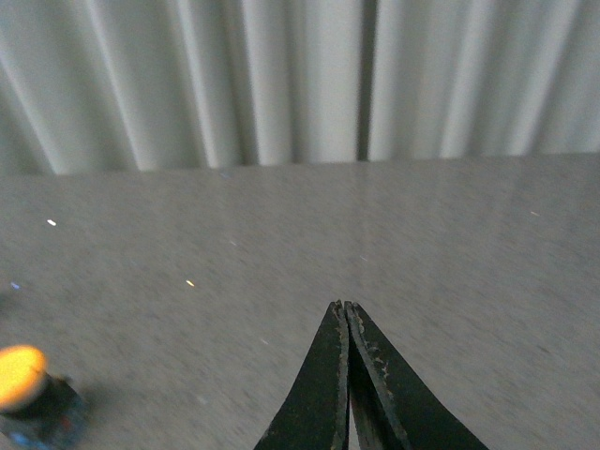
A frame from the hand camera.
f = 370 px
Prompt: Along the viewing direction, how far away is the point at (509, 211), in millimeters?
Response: Estimated at 484 millimeters.

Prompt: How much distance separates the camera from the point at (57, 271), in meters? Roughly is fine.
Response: Close to 0.41 meters.

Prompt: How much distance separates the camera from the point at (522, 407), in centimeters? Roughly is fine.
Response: It's 27 centimeters away.

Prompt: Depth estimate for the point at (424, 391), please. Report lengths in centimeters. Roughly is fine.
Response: 7 centimeters, roughly.

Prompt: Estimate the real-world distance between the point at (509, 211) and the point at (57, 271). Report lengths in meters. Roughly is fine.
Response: That's roughly 0.55 meters.

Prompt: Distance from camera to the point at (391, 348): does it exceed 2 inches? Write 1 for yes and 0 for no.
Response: 1

